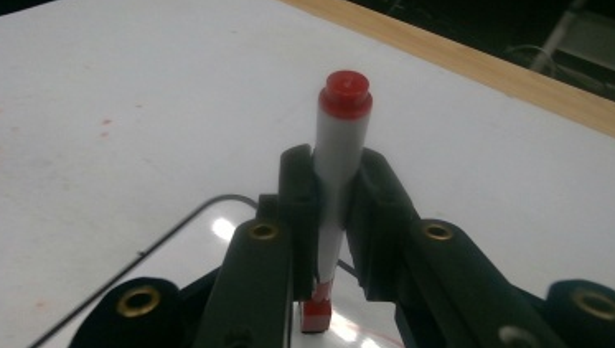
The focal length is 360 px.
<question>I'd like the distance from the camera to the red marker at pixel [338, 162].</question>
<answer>Estimated at 8.4 centimeters.</answer>
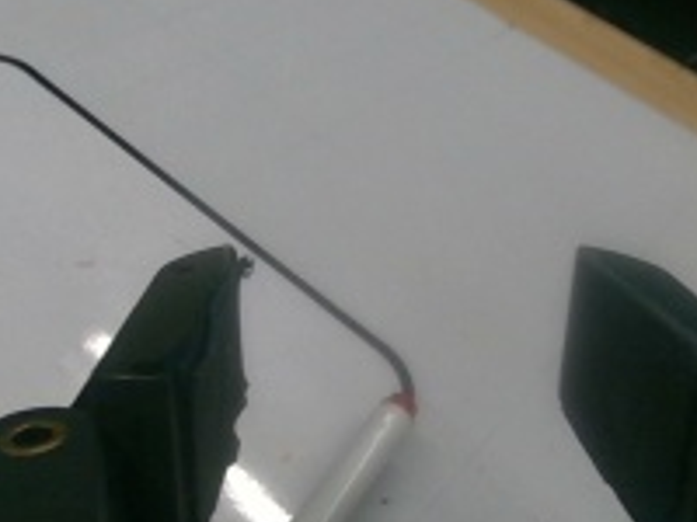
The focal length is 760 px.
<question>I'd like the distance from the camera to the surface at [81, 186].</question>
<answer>Estimated at 24.5 centimeters.</answer>
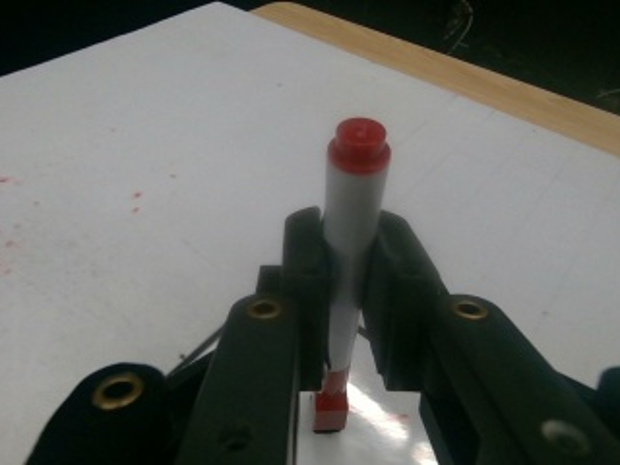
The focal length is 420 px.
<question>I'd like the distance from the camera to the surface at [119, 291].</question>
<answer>Estimated at 19.2 centimeters.</answer>
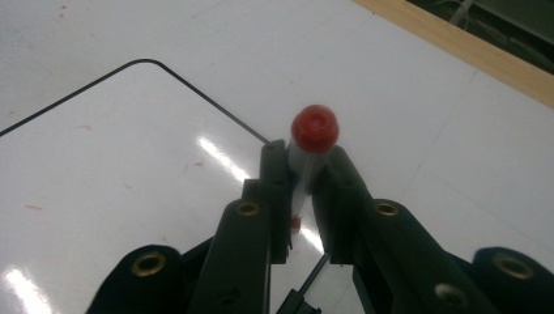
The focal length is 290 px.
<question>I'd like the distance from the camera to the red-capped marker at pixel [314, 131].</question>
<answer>Estimated at 7.7 centimeters.</answer>
